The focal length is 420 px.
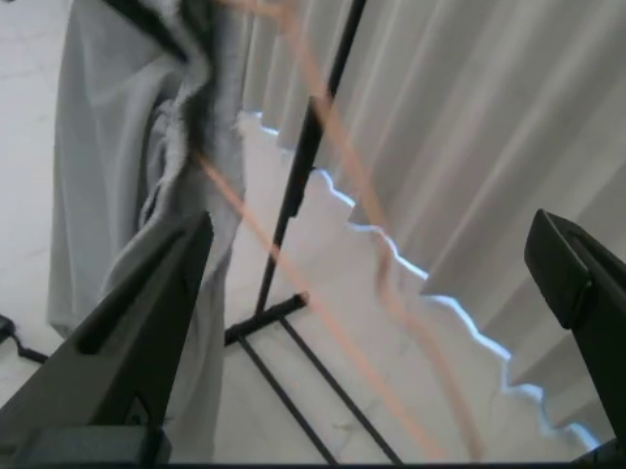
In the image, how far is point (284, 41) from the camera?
1781 mm

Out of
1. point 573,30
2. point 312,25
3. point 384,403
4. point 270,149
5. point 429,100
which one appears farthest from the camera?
point 270,149

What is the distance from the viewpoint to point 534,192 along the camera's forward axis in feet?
3.853

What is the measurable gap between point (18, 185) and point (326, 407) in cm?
120.4

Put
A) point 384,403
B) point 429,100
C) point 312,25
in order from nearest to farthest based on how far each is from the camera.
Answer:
point 384,403 < point 429,100 < point 312,25

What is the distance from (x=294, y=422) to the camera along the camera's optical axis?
3.596 ft

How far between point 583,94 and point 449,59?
1.363ft

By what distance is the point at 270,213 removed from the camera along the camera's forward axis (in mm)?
1648

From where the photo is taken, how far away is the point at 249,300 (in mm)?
1336

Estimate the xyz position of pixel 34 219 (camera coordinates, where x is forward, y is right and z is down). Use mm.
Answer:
(1342, -858, -46)

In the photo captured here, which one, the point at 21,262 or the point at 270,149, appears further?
the point at 270,149

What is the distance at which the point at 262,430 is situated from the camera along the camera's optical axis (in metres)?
1.066

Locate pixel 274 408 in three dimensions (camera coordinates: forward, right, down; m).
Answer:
(1.110, -0.100, 0.457)

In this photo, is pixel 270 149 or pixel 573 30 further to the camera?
pixel 270 149

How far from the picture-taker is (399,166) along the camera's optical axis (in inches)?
60.73

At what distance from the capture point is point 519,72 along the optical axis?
3.659ft

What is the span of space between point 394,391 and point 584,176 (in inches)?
31.35

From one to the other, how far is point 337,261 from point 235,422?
681 mm

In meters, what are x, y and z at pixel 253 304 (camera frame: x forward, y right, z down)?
(1.329, -0.184, 0.217)

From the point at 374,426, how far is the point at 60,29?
7.719 feet

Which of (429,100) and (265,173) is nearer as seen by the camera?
(429,100)

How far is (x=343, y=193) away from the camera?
72.17 inches

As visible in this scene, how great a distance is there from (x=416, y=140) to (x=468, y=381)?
830 millimetres
